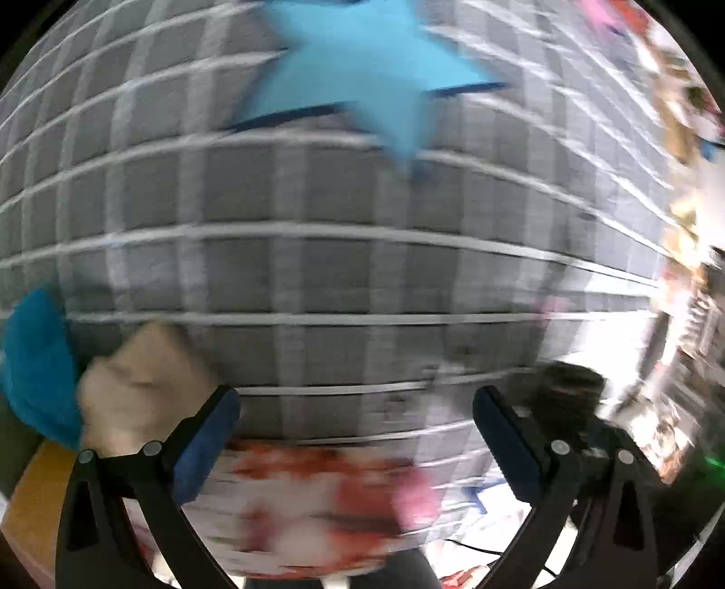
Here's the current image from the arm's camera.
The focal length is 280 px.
Q: Of the two, point (x=208, y=229) and point (x=457, y=347), which one is farther back? Format: JSON
A: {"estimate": "point (x=457, y=347)"}
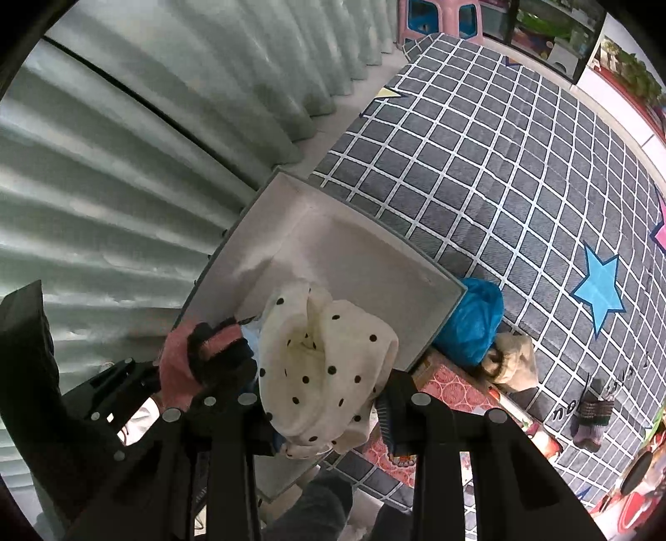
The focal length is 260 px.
Q: Of the two, point (x=444, y=485) and point (x=245, y=287), which one is farther back? Format: JSON
A: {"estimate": "point (x=245, y=287)"}
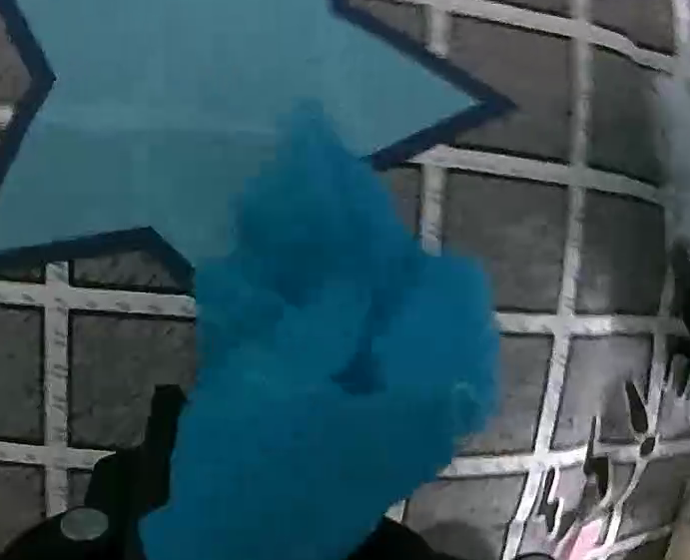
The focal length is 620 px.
Q: Of the two, point (x=130, y=379) and point (x=376, y=251), which one is farther back? Format: JSON
A: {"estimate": "point (x=130, y=379)"}
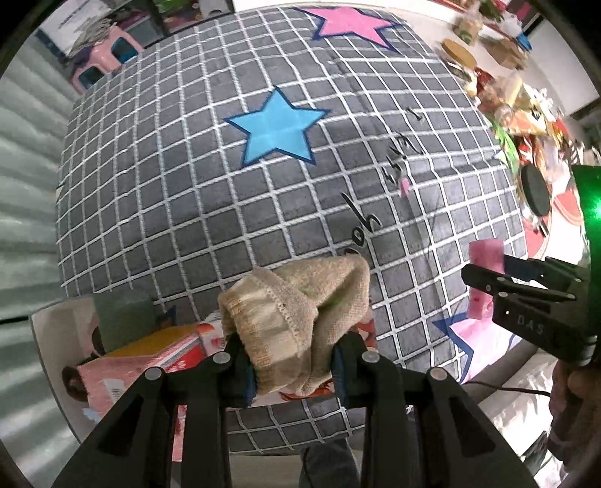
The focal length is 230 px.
Q: Of the two, point (x=333, y=360) and point (x=121, y=302), which one is farther back? Format: JSON
A: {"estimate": "point (x=121, y=302)"}
